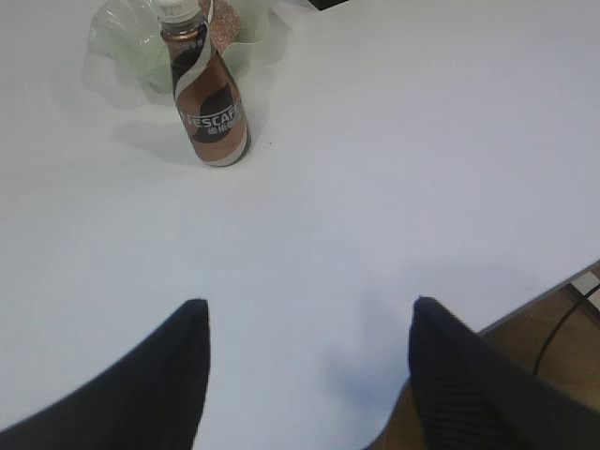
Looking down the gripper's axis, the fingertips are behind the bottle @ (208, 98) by 293 millimeters.
